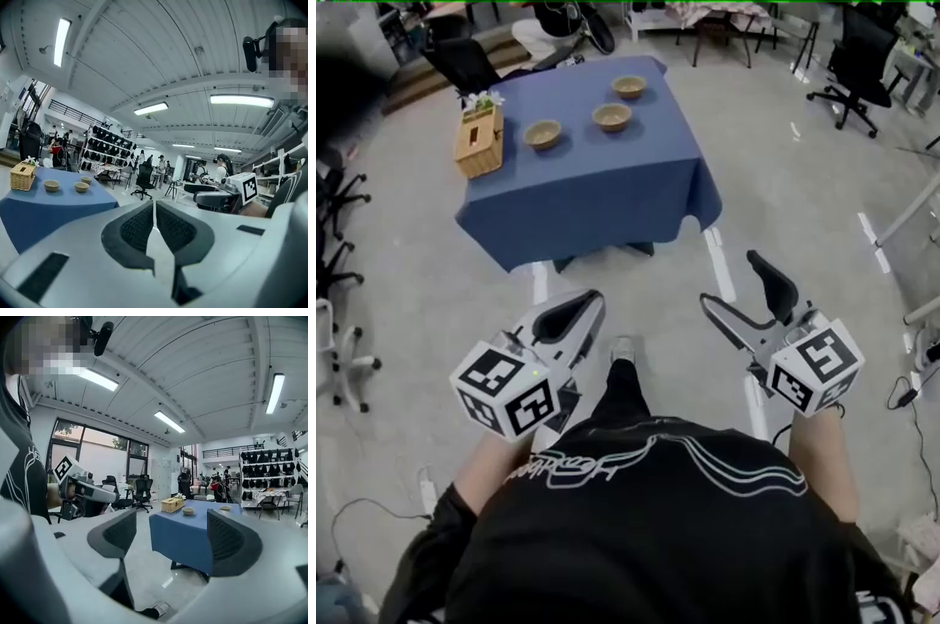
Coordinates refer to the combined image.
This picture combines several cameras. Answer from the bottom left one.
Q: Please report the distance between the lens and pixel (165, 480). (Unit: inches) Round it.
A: 157
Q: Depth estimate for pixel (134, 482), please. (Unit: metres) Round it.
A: 3.78
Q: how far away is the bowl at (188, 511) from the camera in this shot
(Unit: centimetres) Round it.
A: 71
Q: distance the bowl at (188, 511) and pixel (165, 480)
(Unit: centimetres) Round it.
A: 328
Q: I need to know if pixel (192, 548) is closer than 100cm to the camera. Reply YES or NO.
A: YES
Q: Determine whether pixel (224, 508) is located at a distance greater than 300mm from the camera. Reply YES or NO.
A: YES
